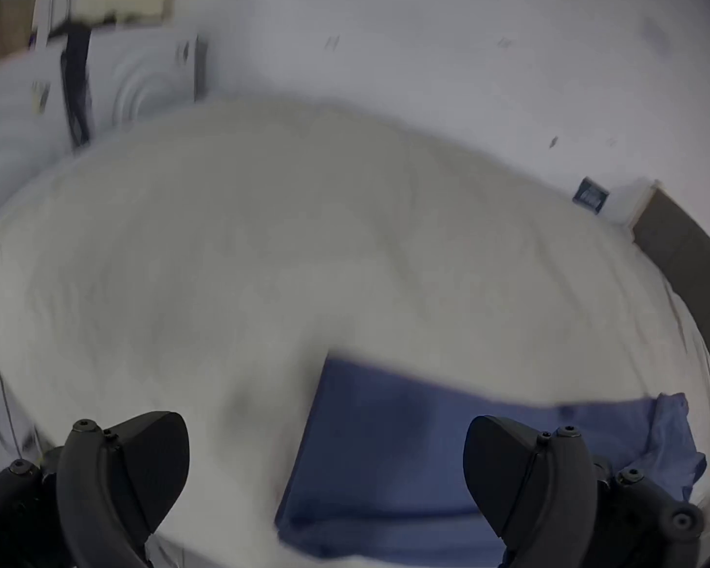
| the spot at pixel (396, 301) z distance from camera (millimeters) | 302 |
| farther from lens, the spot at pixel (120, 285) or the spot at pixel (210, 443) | spot at pixel (120, 285) |
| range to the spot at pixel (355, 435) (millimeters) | 198 |
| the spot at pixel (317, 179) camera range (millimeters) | 444 |
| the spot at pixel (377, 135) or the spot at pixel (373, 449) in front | spot at pixel (373, 449) |
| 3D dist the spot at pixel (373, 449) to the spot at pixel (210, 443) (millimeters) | 126 |
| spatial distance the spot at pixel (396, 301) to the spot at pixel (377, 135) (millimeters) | 645 |
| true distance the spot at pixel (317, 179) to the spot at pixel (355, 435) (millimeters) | 390 |
